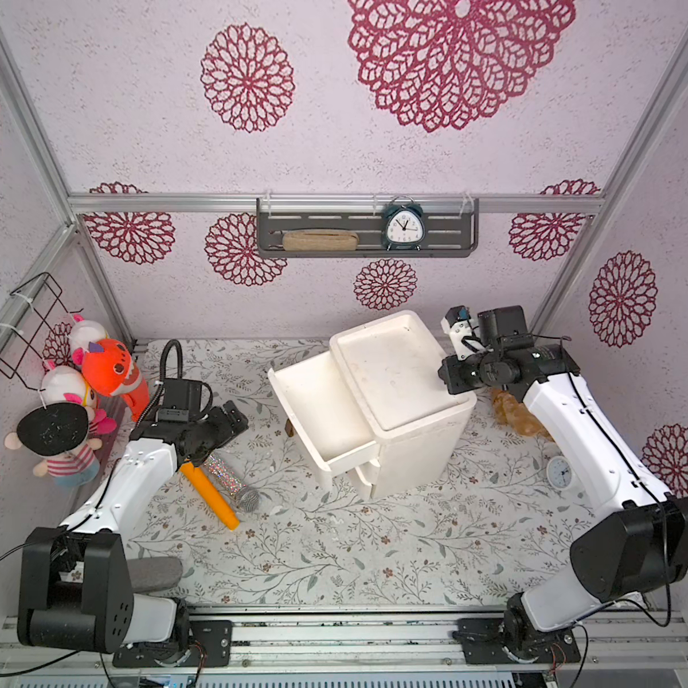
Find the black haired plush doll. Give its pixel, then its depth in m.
(58, 432), 0.778 m
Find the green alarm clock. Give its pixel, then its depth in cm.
(404, 225), 91.5 cm
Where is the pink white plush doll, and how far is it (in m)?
(67, 384), 0.874 m
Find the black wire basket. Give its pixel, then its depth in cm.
(20, 347), 77.4 cm
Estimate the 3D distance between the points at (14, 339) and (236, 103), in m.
0.598
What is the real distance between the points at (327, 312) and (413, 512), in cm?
59.0
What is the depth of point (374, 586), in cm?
82.0
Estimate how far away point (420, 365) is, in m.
0.854
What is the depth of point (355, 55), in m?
0.754
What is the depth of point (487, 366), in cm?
66.5
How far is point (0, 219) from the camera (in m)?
0.767
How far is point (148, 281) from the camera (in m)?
1.119
